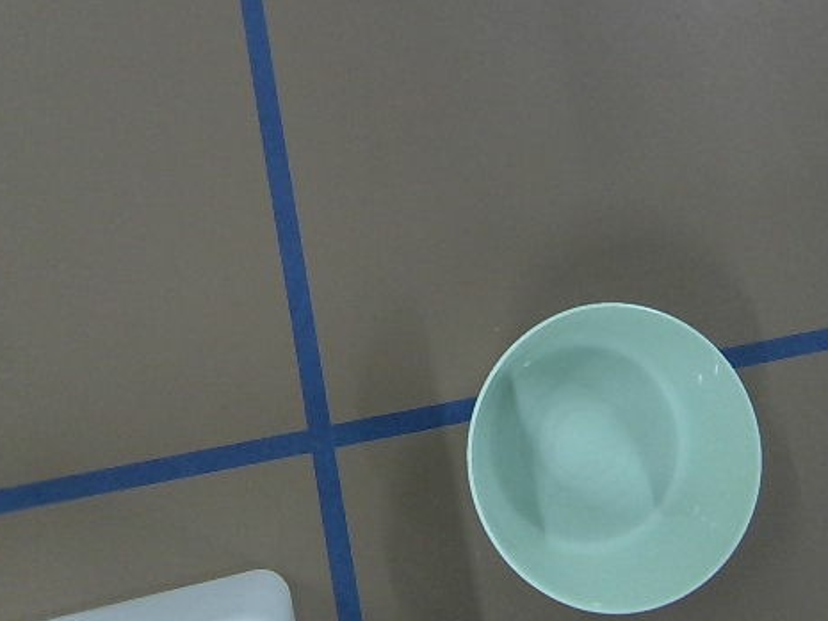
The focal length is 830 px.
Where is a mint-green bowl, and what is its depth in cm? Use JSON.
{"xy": [615, 440], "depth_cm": 37.4}
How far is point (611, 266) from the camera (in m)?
0.384
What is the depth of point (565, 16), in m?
0.394
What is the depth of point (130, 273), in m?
0.360
